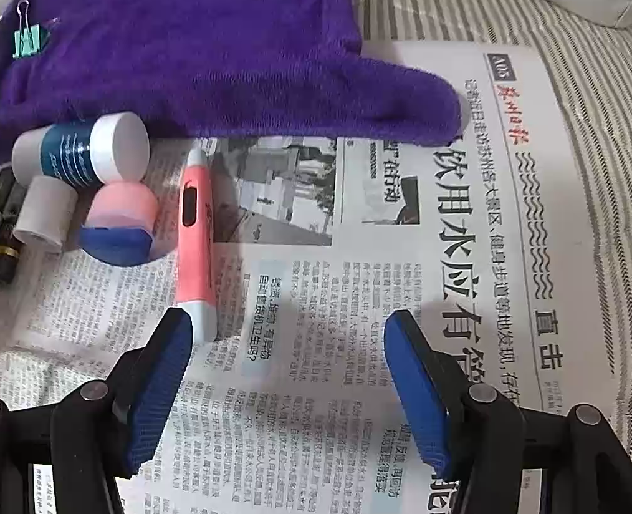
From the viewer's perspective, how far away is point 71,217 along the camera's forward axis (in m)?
0.166

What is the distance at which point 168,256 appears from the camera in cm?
16.2

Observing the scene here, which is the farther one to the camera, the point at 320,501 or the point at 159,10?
the point at 159,10

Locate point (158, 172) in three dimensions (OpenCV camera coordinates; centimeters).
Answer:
(-8.0, -4.2, 17.9)

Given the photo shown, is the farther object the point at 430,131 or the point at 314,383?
the point at 430,131

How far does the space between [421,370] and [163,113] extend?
0.159m

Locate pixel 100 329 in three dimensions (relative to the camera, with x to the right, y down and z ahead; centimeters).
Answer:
(-9.6, 3.5, 15.1)

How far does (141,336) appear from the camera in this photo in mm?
149

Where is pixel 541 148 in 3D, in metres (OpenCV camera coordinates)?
(0.108, -0.048, 0.154)

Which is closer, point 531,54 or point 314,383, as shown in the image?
point 314,383

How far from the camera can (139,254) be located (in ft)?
0.507

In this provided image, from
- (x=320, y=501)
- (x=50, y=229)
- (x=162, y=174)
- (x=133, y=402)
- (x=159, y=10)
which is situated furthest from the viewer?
(x=159, y=10)

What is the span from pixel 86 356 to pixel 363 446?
0.398ft

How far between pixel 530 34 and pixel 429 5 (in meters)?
0.071

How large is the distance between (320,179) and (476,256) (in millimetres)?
75

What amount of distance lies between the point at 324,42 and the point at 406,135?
55mm

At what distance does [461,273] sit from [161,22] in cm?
25.1

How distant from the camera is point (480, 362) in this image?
130 mm

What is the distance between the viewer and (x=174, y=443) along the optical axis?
12.9 centimetres

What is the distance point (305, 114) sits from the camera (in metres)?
0.161

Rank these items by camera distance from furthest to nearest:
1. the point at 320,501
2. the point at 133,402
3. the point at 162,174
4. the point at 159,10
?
1. the point at 159,10
2. the point at 162,174
3. the point at 320,501
4. the point at 133,402

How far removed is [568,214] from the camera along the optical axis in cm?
14.5

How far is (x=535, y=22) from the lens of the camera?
195 mm
